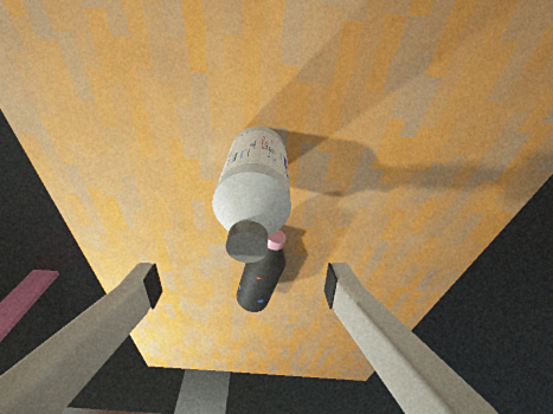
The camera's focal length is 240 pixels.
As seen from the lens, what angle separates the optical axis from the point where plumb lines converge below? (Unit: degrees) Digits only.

34

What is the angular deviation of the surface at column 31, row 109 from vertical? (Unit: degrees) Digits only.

90

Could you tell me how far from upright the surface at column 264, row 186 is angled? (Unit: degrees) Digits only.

33

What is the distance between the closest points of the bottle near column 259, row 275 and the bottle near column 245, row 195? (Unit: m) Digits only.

0.069

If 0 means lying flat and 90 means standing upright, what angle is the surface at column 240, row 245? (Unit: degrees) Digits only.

0

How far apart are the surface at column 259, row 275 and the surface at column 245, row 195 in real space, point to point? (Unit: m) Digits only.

0.194

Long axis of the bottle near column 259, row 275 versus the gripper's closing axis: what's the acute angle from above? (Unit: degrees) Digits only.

76

